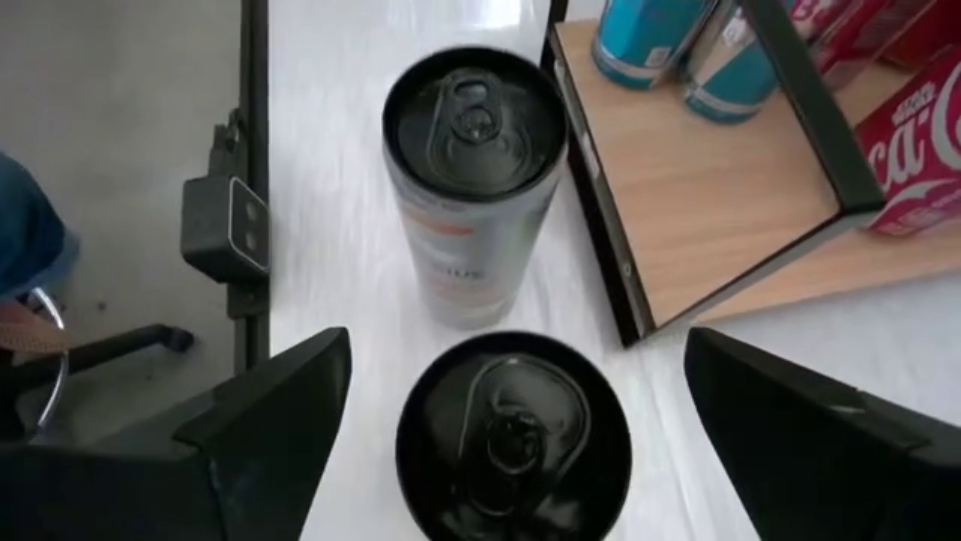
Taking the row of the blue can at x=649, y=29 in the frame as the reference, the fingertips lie below it.
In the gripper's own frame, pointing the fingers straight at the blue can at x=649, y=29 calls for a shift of 7.4 cm right and 8.4 cm up.
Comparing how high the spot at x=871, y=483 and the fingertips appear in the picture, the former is lower.
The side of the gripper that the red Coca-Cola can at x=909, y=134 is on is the right.
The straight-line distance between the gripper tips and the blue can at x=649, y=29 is 20.6 cm.
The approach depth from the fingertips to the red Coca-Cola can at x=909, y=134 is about 12.6 cm.
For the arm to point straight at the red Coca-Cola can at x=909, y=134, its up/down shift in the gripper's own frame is 3.7 cm up.
